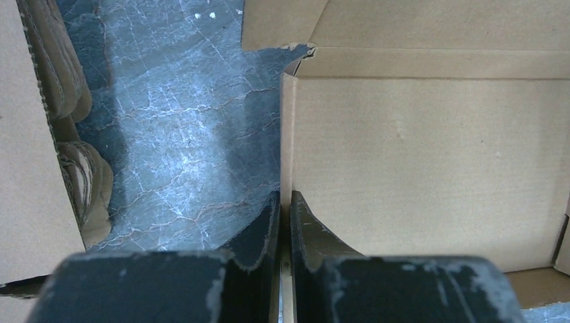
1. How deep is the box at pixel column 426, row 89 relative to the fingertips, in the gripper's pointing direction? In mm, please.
52
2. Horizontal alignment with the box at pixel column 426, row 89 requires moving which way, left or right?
right
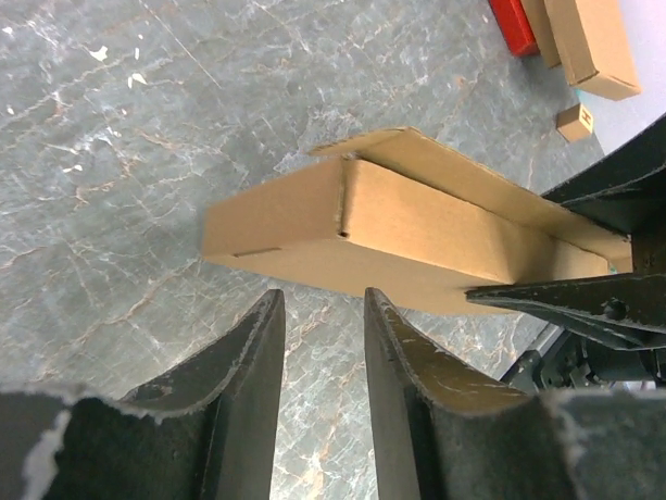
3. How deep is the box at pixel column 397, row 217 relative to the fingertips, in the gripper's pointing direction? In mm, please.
38
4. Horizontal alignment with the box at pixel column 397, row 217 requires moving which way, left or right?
right
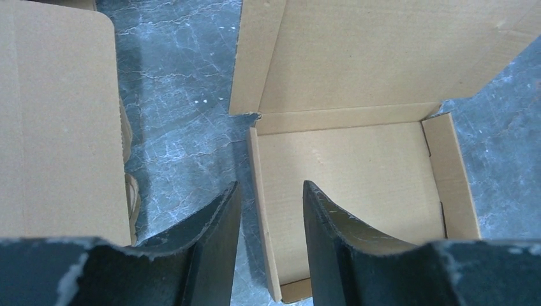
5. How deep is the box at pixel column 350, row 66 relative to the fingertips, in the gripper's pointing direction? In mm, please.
89
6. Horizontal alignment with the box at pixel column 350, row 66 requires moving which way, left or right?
right
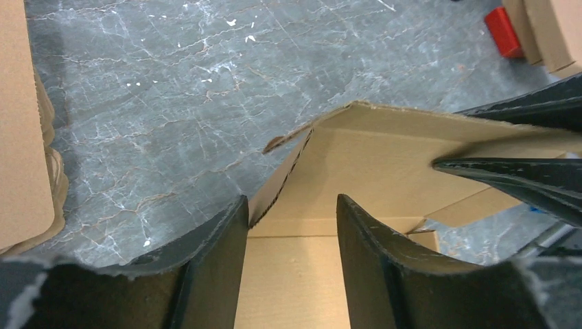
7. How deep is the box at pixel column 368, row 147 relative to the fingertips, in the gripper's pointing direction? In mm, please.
16
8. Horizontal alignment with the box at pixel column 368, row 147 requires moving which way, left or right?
right
